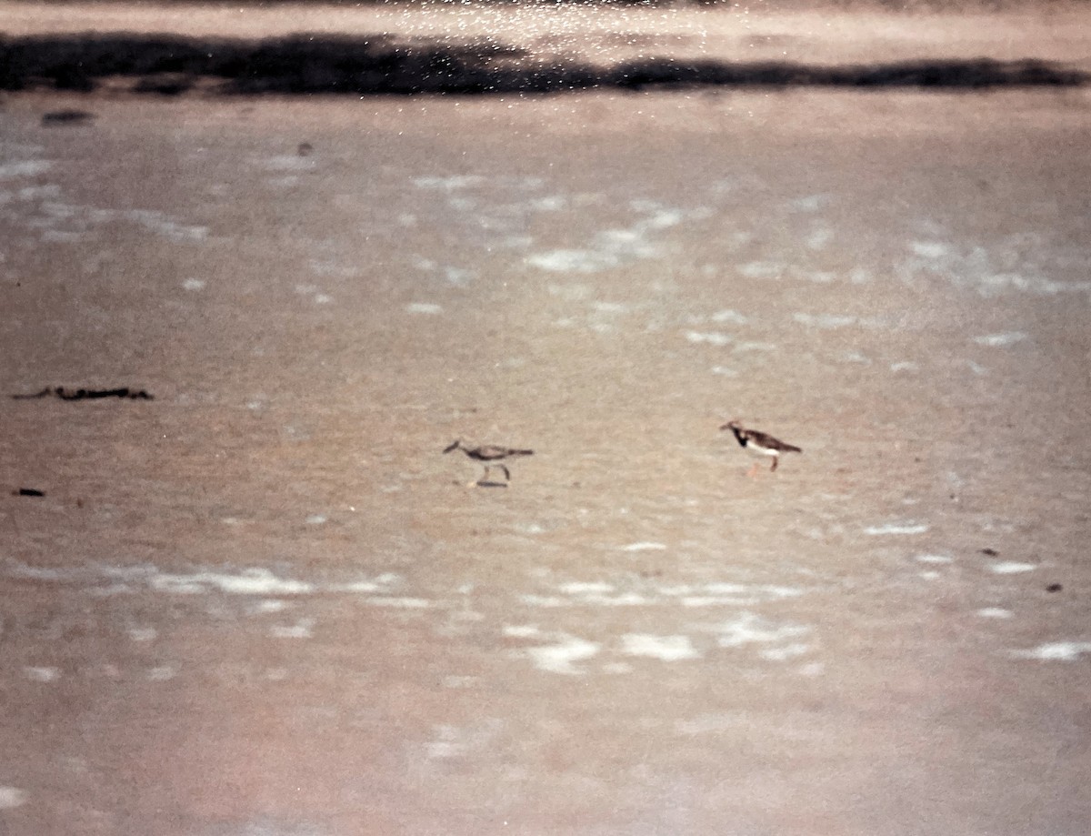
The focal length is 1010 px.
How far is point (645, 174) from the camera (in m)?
2.699
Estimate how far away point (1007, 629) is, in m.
2.657
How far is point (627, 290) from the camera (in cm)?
268.1
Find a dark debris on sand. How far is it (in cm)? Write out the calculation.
Pixel: (87, 394)
Endpoints: (11, 397), (152, 395)
Size in the image = √((152 − 11)² + (397 − 395)²) = 141 px
Real size ≈ 37.0 cm
Distance = focal length × real size ÷ size in the image = 1010 × 37.0 ÷ 141 = 265.0 cm
